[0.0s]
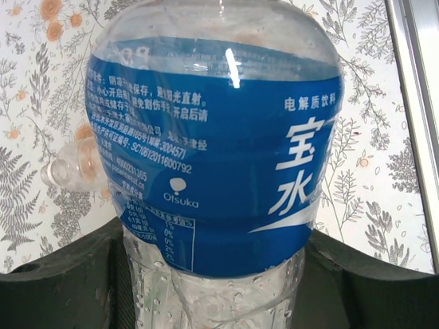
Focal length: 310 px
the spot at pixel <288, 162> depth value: 6.3 centimetres
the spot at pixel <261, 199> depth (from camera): 6.5 centimetres
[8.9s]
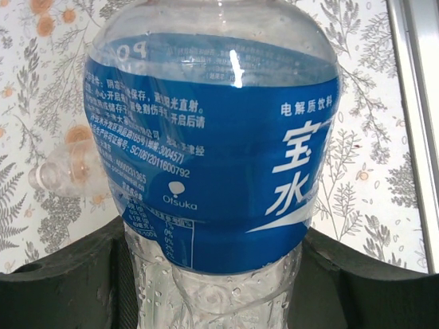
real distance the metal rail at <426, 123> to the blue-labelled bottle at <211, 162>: 32.5 centimetres
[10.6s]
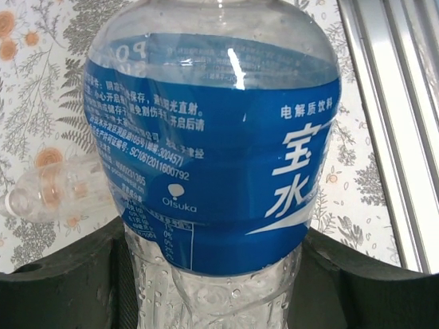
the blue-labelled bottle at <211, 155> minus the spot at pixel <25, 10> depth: -36.1 centimetres
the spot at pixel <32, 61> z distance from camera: 40.5 centimetres
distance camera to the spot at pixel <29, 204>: 36.5 centimetres
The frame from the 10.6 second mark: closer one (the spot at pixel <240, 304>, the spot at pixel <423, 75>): the spot at pixel <240, 304>
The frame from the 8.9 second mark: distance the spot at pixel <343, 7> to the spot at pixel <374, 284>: 36.0 centimetres
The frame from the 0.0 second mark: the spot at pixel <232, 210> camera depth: 6.4 centimetres
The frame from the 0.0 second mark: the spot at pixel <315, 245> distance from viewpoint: 9.3 centimetres
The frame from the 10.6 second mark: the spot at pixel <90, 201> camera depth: 36.4 centimetres
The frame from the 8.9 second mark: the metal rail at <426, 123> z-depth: 31.0 centimetres
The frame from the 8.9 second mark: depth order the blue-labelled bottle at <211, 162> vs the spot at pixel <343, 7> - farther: the spot at pixel <343, 7>
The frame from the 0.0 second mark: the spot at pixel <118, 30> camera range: 6.8 centimetres
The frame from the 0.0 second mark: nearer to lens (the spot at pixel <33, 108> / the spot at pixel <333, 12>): the spot at pixel <333, 12>
